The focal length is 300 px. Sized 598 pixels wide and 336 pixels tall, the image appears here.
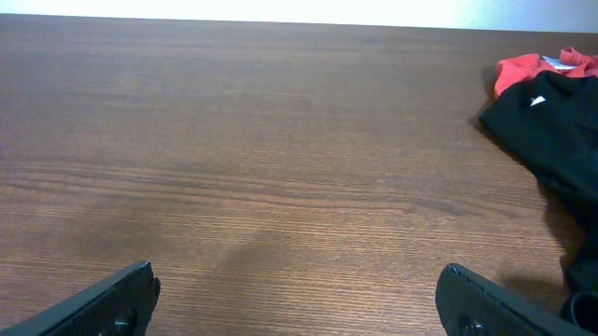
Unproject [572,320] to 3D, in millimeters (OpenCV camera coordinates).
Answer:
(192, 107, 210)

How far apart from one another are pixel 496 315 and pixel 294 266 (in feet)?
0.589

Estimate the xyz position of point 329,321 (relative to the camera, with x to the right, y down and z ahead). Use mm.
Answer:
(23, 107, 209)

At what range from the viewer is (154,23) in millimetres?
552

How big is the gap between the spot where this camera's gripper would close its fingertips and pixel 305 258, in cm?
15.1

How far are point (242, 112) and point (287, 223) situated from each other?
0.169 meters

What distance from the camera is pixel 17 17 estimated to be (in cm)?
56.7

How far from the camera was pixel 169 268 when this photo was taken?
23.3 cm

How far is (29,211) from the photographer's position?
26.7 centimetres

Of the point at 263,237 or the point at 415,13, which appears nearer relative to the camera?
the point at 263,237

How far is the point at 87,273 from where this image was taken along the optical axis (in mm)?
229

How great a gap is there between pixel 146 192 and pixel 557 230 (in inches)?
14.63

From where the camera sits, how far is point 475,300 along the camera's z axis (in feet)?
0.250

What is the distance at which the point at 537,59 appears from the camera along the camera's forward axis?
43.1 centimetres

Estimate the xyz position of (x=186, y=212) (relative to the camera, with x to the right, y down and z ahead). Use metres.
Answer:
(-0.098, 0.040, 0.270)

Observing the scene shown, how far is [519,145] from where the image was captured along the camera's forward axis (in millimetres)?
322

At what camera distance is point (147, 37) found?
51.2cm

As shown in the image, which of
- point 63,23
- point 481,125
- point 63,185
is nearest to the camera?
point 63,185

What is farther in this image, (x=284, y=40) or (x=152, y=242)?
(x=284, y=40)

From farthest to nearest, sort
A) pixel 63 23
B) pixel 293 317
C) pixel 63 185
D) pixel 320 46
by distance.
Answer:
pixel 63 23 > pixel 320 46 > pixel 63 185 > pixel 293 317

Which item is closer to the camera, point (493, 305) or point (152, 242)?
point (493, 305)

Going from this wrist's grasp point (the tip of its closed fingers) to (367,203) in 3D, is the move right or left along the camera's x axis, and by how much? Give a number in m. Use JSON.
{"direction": "right", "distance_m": 0.066}

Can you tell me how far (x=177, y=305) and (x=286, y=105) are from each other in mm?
256

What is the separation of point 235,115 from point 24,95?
28.3 cm

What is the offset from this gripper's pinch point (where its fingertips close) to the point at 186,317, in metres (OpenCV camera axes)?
(-0.076, 0.070, 0.114)

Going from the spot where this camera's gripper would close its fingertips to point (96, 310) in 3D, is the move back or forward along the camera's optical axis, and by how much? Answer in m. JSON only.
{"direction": "back", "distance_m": 0.027}

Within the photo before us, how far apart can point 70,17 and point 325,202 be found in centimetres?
62.5
